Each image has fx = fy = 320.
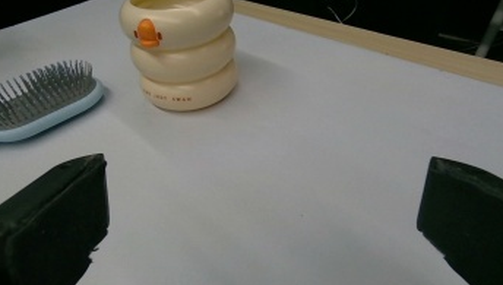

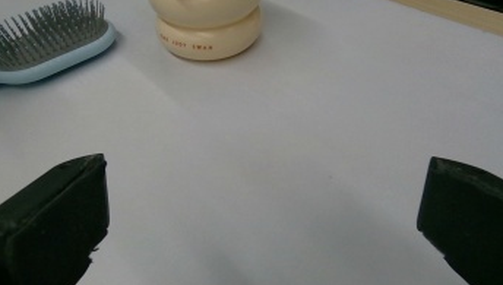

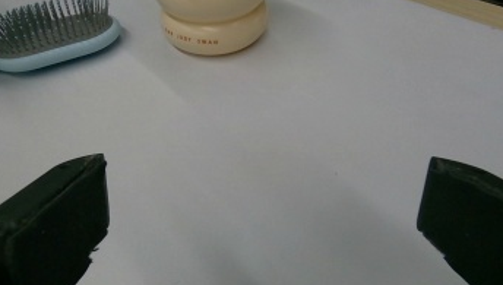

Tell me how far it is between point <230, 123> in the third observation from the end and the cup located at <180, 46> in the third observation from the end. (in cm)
Approx. 8.2 cm.
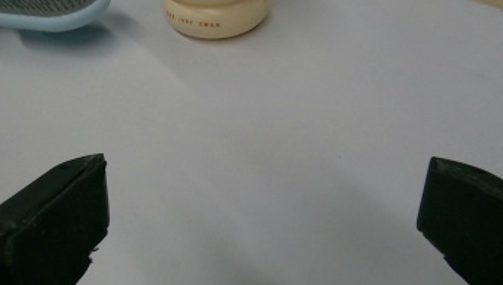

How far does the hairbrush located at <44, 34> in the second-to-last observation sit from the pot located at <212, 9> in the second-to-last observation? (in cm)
Approx. 16.1 cm.
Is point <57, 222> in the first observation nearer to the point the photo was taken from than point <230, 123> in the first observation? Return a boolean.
True
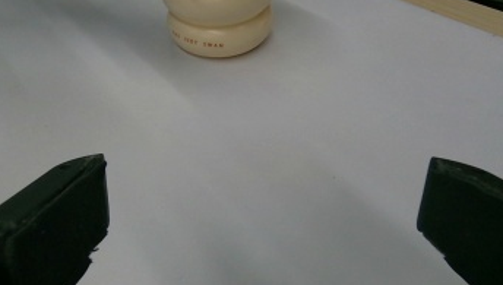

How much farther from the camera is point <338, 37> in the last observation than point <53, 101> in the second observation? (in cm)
5.9 cm.
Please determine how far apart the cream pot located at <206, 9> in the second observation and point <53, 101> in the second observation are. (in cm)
Approx. 15.2 cm.
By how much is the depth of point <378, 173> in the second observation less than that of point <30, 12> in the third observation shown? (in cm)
8.1 cm.
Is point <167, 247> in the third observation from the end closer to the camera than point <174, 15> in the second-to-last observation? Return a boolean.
True
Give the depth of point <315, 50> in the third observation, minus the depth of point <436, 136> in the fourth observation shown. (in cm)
8.2 cm.
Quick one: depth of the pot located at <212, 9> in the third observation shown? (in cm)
Approx. 24.8 cm.
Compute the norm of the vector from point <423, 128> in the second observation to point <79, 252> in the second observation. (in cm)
Approx. 23.4 cm.
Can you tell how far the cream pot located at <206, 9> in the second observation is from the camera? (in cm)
Approx. 24.7 cm.
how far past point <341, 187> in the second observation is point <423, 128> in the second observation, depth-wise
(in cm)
Approx. 3.2 cm.
